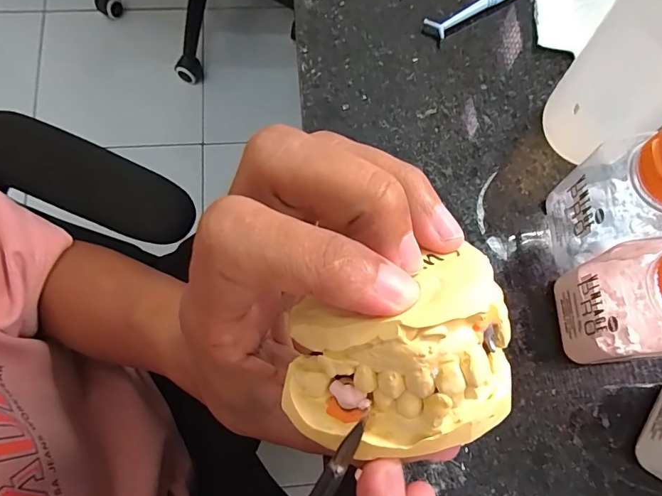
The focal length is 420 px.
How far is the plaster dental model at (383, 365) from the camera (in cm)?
11.8
